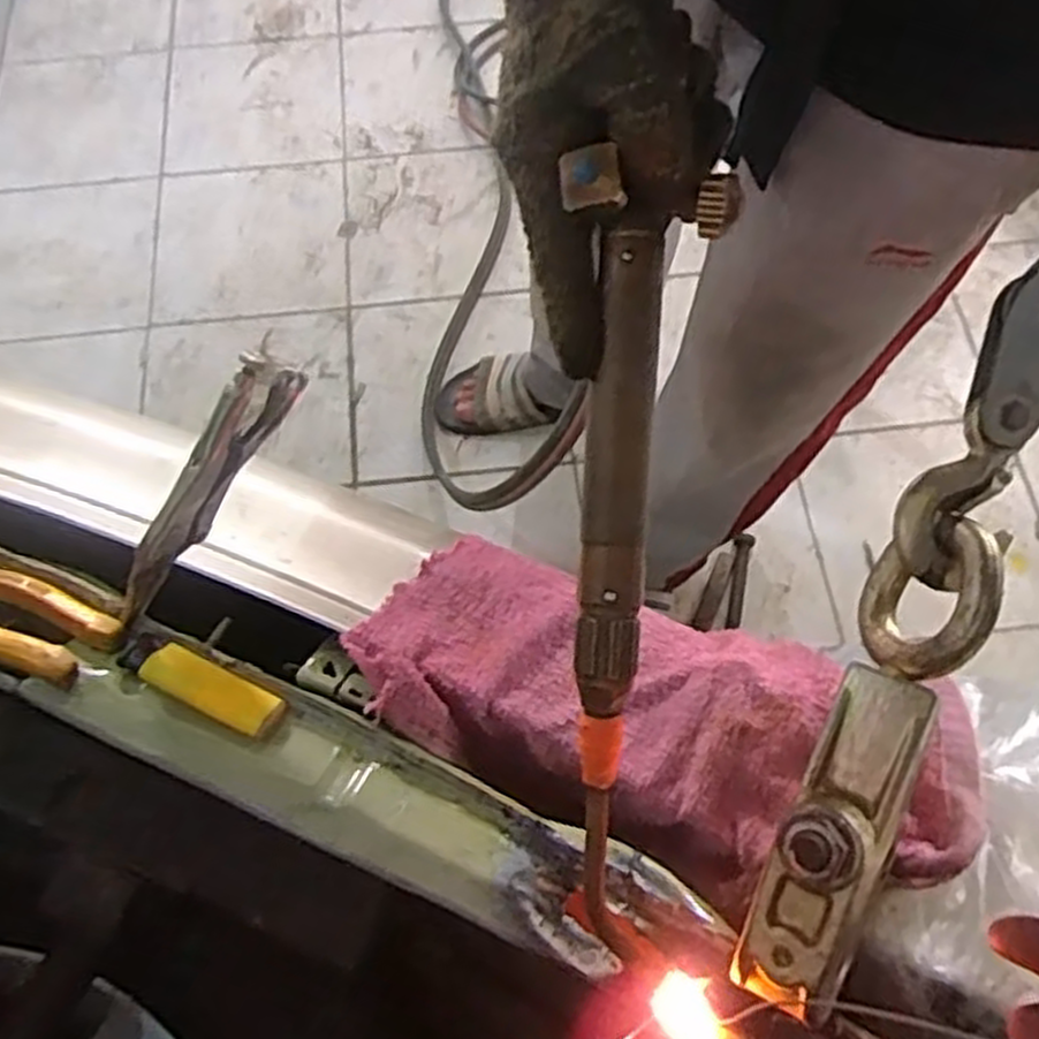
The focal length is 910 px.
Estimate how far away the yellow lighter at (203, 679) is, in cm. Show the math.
Edge pixels: (129, 646), (274, 723)
Real size ≈ 7.8 cm
Size in the image = √((274 − 129)² + (723 − 646)²) = 164 px
Depth = focal length × real size / size in the image = 910 × 7.8 / 164 = 43.3 cm
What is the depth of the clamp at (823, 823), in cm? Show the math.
Edge pixels: (899, 677), (772, 1003)
Real size ≈ 13.6 cm
Size in the image = √((899 − 772)² + (1003 − 677)²) = 350 px
Depth = focal length × real size / size in the image = 910 × 13.6 / 350 = 35.4 cm
